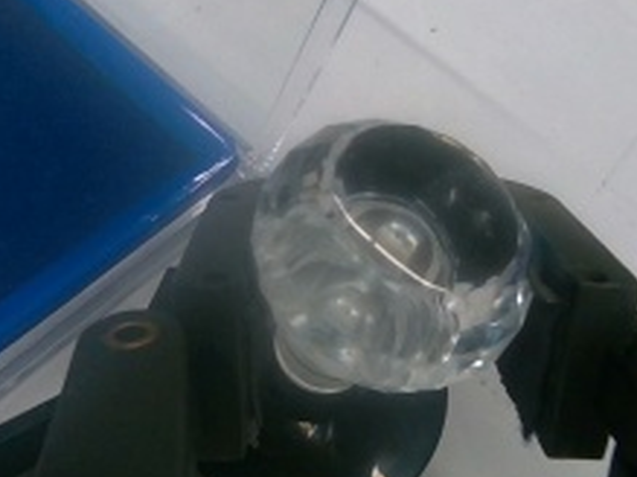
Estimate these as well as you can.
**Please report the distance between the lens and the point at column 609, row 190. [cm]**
I'd estimate 17.5 centimetres.

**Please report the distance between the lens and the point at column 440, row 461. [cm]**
I'd estimate 13.3 centimetres.

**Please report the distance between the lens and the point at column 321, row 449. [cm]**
I'd estimate 9.3 centimetres.

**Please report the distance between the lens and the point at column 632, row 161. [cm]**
I'd estimate 18.3 centimetres.

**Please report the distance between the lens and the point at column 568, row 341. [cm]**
I'd estimate 7.5 centimetres.

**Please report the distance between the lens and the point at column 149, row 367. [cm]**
I'd estimate 6.5 centimetres.

